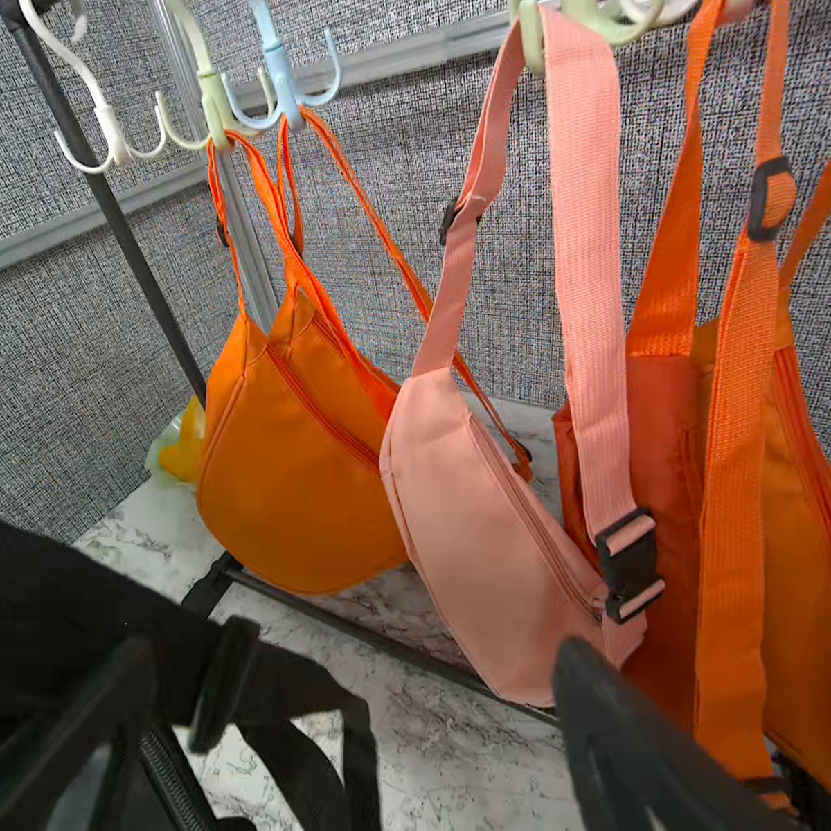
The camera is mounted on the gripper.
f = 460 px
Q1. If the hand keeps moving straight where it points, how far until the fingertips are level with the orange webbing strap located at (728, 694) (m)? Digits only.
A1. 0.11

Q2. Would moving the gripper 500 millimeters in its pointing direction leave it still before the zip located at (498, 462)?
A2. No

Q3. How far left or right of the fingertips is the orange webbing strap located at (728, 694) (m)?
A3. right: 0.22

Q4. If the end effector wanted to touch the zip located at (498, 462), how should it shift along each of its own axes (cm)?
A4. right: 12, then down: 13, then forward: 27

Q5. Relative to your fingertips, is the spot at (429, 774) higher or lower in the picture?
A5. Lower

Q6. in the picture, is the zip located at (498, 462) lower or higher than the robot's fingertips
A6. Higher

